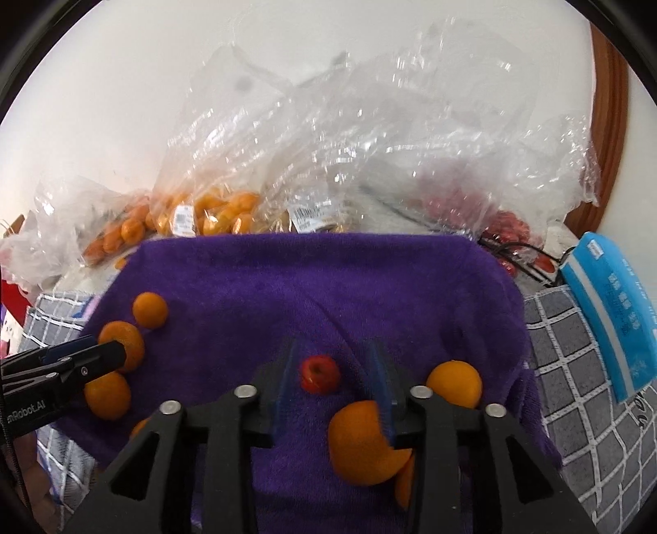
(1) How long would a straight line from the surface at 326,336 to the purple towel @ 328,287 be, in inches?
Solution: 1.7 inches
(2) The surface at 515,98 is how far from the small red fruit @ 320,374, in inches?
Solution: 8.7 inches
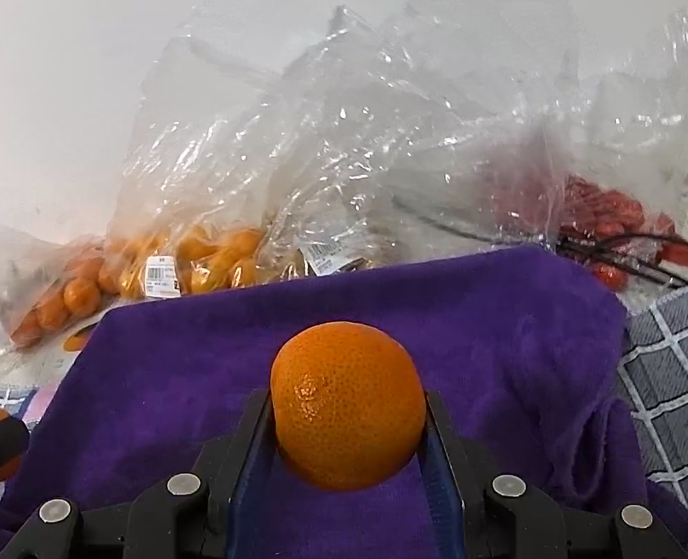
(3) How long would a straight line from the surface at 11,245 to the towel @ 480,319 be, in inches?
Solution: 15.8 inches
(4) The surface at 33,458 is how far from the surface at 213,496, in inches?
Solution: 9.1 inches
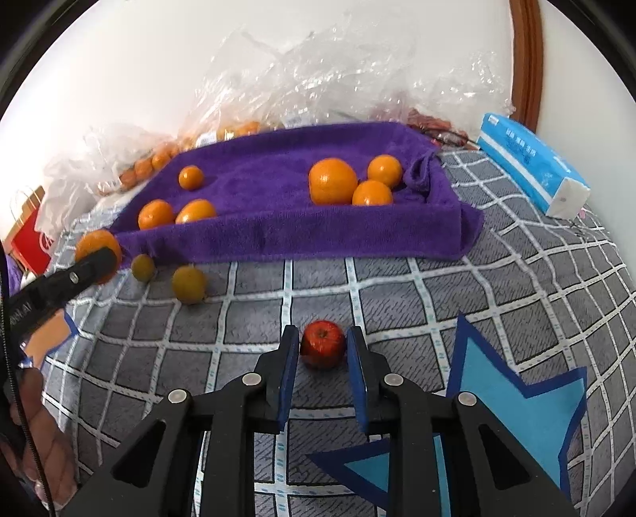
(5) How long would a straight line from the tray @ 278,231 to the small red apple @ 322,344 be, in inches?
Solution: 3.3 inches
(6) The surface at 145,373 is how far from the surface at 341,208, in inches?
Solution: 6.6 inches
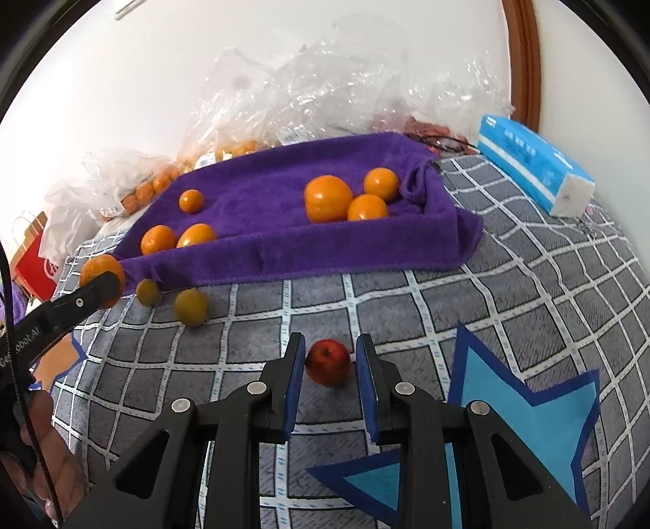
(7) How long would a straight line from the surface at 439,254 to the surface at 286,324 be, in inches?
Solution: 4.2 inches
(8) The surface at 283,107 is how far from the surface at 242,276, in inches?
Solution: 11.5 inches
